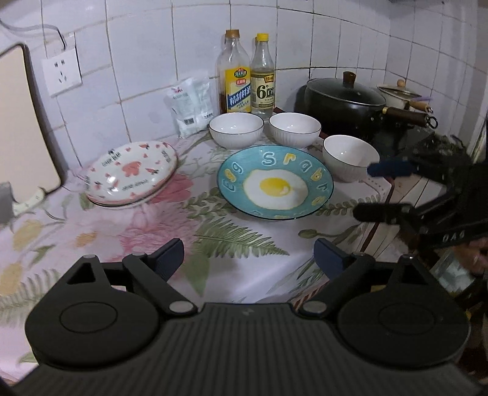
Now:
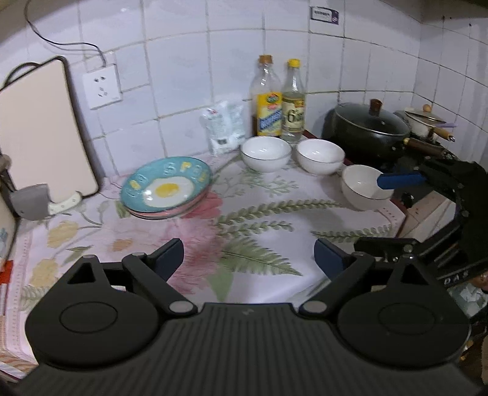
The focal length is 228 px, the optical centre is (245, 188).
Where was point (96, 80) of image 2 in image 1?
[56, 64]
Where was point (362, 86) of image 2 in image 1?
[333, 63]
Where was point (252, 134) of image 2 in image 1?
[221, 112]
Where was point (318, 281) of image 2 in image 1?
[307, 261]
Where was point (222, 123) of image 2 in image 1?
[189, 101]
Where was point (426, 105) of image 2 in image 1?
[400, 80]
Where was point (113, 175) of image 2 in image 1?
[77, 167]
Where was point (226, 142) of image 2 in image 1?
[193, 121]
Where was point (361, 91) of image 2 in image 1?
[332, 67]
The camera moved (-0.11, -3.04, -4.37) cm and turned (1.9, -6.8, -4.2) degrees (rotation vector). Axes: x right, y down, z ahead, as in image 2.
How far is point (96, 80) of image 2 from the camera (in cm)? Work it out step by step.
In image 1: (56, 64)
Lens distortion: too large to triangulate
Depth: about 39.8 cm
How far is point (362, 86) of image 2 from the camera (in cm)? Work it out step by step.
In image 1: (333, 63)
Lens distortion: too large to triangulate
Depth: about 74.0 cm
